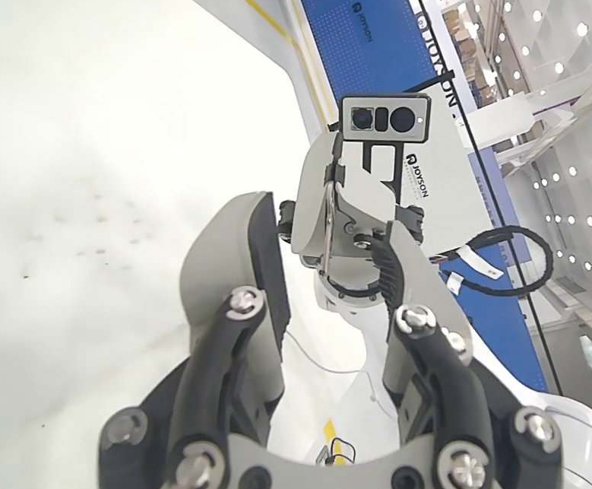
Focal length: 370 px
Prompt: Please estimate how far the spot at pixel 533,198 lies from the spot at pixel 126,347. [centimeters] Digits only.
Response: 698.1

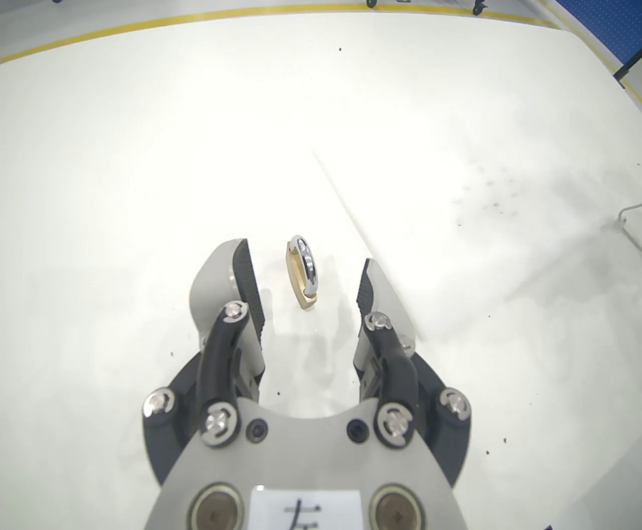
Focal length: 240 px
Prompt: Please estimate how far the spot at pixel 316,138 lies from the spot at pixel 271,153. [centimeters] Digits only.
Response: 4.8

